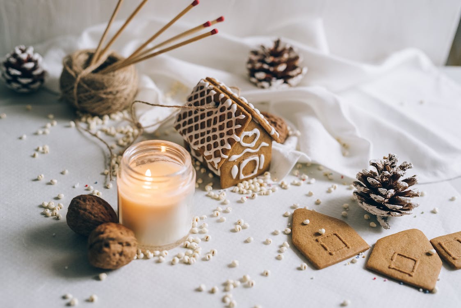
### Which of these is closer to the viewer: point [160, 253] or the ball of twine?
Point [160, 253] is closer.

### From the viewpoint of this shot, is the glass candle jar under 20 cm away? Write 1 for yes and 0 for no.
0

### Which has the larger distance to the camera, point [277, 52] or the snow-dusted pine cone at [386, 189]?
Point [277, 52] is the more distant one.

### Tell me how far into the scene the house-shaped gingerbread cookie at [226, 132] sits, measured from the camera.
It's roughly 62.9 cm from the lens.

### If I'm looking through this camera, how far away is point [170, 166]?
It's about 59.4 cm away.

